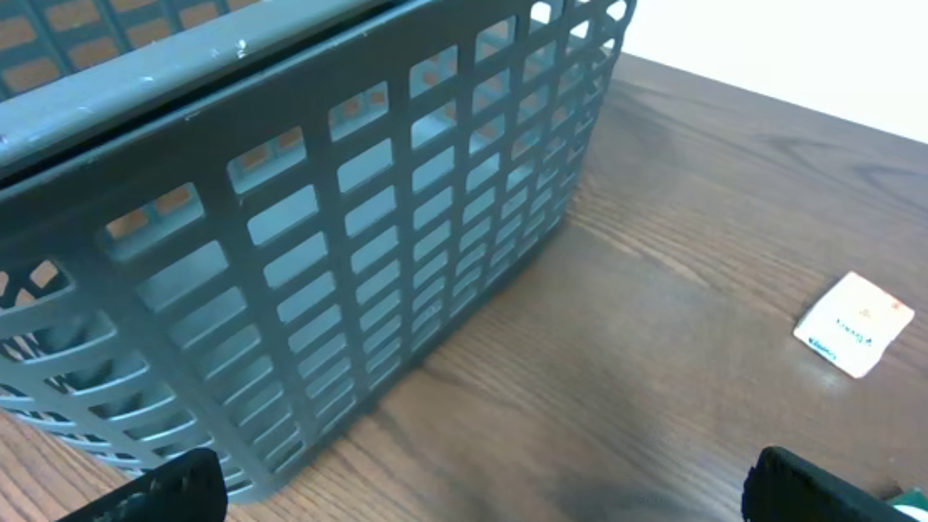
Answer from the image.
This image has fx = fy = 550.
(1) Lining up with the grey plastic lattice basket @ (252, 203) — what's the left/right and up/down move for the gripper? Answer in a sentence.
Solution: The sideways and vertical offset from the gripper's axis to the grey plastic lattice basket is 0.070 m left and 0.022 m up.
(2) Tell me how much farther the gripper must advance to line up with the grey plastic lattice basket. Answer in a sentence.
Solution: The approach depth from the fingertips to the grey plastic lattice basket is about 0.090 m.
